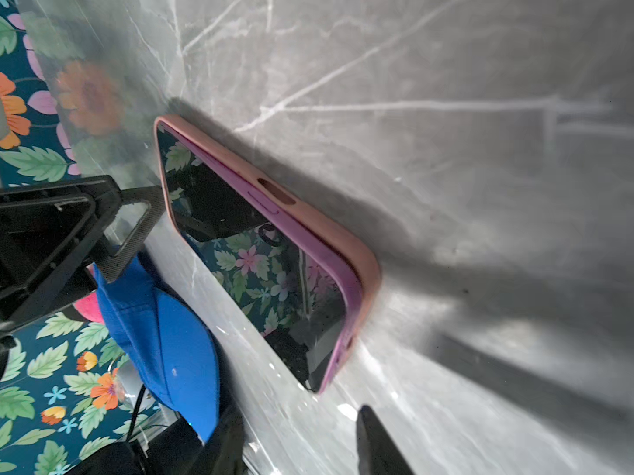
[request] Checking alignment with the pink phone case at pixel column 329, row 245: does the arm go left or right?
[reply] right
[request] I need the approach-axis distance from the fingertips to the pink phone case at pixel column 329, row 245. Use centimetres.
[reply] 3.0 cm
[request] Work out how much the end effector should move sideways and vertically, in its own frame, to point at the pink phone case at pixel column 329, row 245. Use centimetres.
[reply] right: 1.3 cm, up: 4.5 cm
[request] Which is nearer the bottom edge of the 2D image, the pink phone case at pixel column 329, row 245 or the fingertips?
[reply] the fingertips
